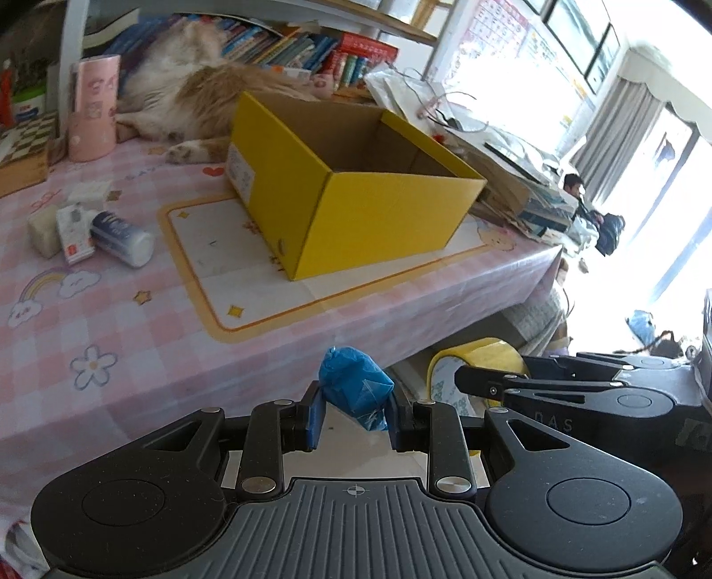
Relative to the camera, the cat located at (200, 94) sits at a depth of 42 cm.
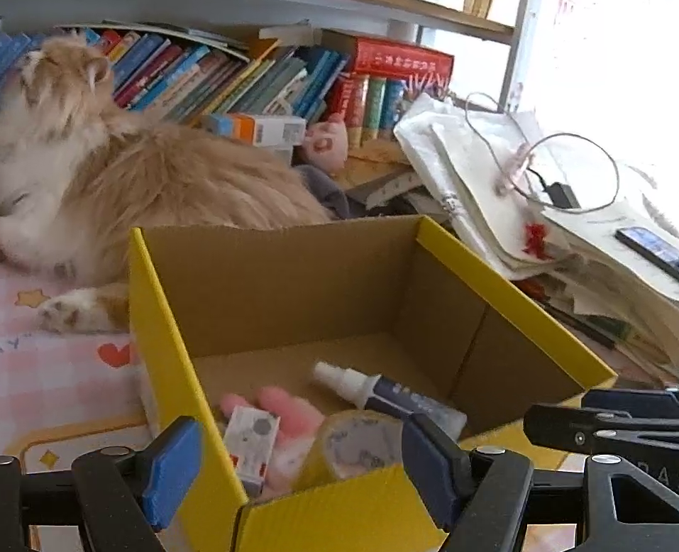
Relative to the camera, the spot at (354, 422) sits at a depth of 30 cm.
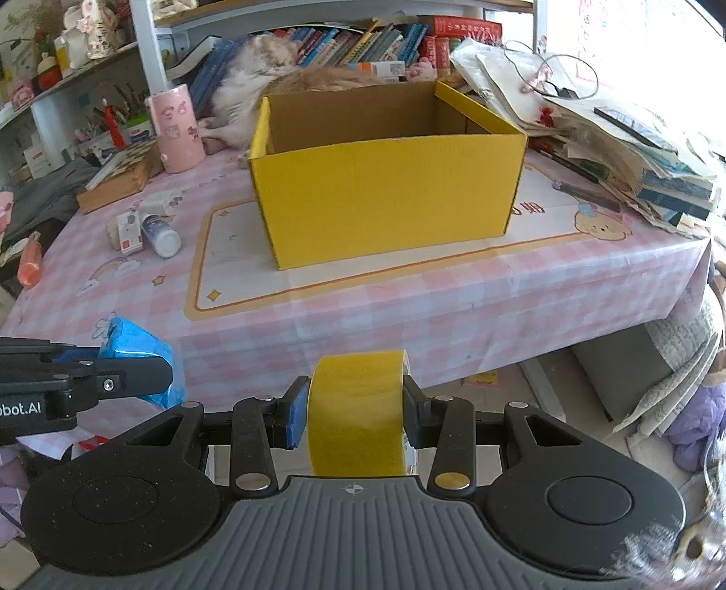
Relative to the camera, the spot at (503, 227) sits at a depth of 32 cm.
